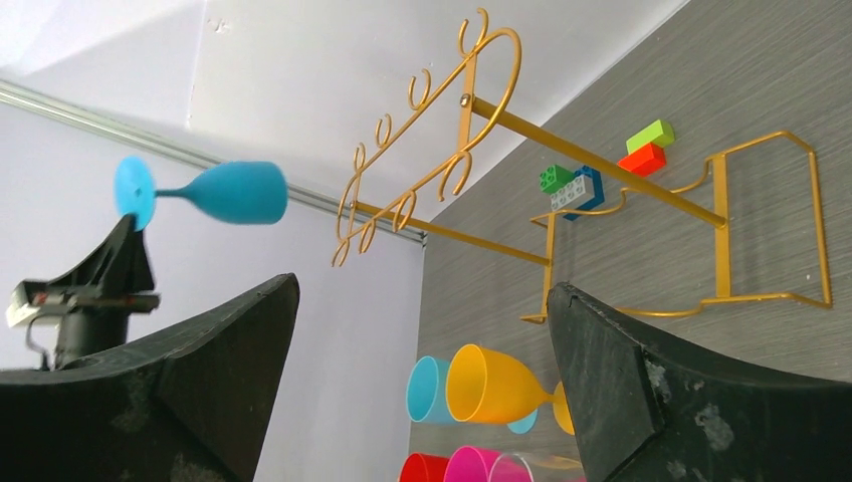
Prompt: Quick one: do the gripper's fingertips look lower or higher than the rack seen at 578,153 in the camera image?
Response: Lower

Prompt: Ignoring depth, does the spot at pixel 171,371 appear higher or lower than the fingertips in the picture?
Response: Lower

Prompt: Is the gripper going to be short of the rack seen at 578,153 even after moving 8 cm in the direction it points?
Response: Yes

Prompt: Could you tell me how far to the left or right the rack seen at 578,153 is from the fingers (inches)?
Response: Right 4.5 in

